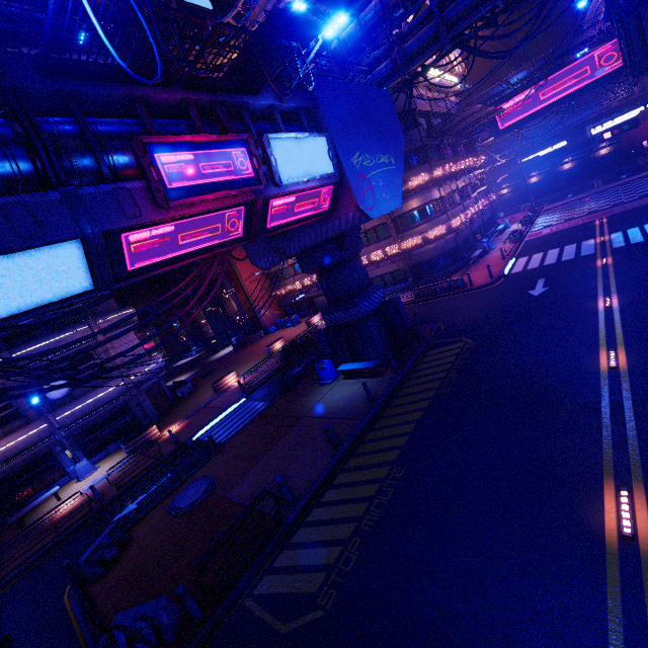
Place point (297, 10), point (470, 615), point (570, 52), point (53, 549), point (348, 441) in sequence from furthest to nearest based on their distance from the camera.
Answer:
point (570, 52), point (297, 10), point (53, 549), point (348, 441), point (470, 615)

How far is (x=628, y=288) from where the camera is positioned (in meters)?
14.9

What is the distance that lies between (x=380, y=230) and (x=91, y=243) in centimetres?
2797

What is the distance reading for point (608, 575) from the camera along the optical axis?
5.80 m

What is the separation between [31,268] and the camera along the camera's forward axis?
6469 mm

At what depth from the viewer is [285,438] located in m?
14.9

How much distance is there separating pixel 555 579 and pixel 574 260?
21.1m

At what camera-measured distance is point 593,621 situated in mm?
5344

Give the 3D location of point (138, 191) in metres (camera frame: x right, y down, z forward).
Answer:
(-4.45, -3.17, 7.76)

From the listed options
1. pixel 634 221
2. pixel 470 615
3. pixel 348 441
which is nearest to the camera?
pixel 470 615

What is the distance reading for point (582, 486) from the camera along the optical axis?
293 inches

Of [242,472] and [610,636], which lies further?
[242,472]

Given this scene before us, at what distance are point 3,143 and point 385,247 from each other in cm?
2784

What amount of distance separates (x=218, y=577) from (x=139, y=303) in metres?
30.8

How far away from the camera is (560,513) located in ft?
23.3

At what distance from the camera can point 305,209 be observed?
12953 mm

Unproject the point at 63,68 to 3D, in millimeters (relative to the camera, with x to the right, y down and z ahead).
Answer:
(-5548, -5440, 6895)

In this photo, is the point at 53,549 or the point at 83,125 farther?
the point at 53,549

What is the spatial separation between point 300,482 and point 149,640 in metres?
5.40

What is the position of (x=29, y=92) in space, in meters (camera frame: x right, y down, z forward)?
(-5.97, -4.69, 6.57)

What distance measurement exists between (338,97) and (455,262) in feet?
68.6

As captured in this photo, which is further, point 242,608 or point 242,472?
point 242,472

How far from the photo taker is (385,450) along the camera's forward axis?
454 inches
